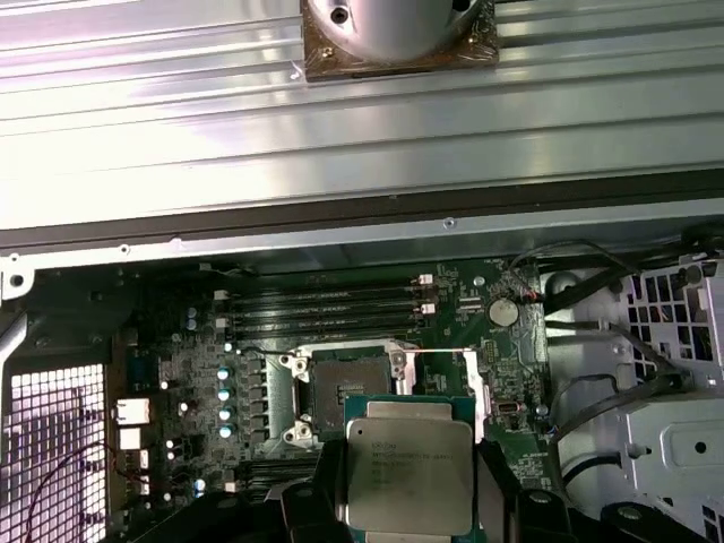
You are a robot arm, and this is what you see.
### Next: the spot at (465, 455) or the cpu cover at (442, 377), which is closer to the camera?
The spot at (465, 455) sits closer.

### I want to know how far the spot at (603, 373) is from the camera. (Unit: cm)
The camera is 32.9 cm from the spot at (603, 373).

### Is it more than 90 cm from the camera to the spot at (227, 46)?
No.

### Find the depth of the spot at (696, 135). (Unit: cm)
Estimated at 34.6 cm.

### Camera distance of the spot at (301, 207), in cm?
It's roughly 18.6 cm from the lens.

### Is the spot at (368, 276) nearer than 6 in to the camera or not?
No.

